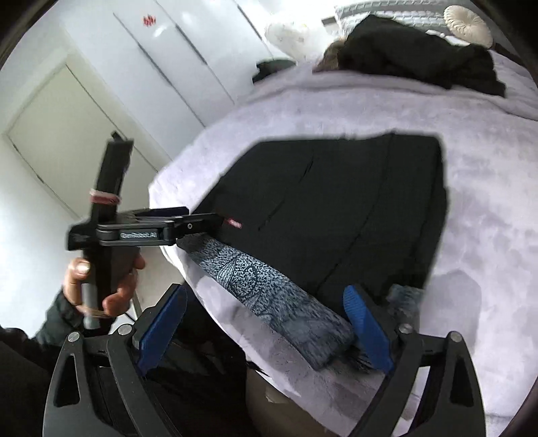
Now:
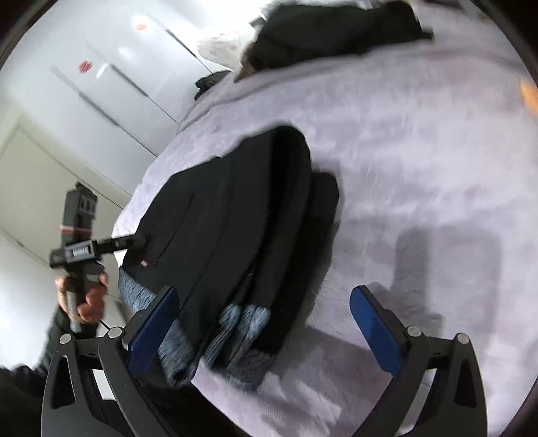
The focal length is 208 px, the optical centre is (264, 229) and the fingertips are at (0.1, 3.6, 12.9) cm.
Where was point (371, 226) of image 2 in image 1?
[468, 239]
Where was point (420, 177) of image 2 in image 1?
[500, 211]
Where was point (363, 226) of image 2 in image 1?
[463, 237]
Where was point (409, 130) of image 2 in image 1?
[492, 171]
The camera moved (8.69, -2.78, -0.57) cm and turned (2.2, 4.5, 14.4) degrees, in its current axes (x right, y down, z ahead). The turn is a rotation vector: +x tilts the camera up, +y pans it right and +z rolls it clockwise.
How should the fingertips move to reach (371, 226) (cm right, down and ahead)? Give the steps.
In image 1: (468, 239)
Lens distortion: too large to triangulate
Depth by eye ≈ 12.6 cm
Right of the camera ≈ 7.1 cm
Down from the camera ≈ -0.2 cm
From the fingertips = (right, down, depth) - fingertips = (7.1, -0.2, 12.6) - (0.1, 3.6, 12.9) = (7.0, -3.8, -0.3) cm
Would the fingertips close on that exact spot? no
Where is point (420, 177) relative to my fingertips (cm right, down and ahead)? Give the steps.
In image 1: (500, 211)
Lens distortion: too large to triangulate
Depth by eye ≈ 11.7 cm
Right of the camera ≈ 11.4 cm
Down from the camera ≈ -3.8 cm
From the fingertips = (right, down, depth) - fingertips = (11.4, -3.8, 11.7) - (0.1, 3.6, 12.9) = (11.3, -7.4, -1.2) cm
Would the fingertips close on that exact spot? no
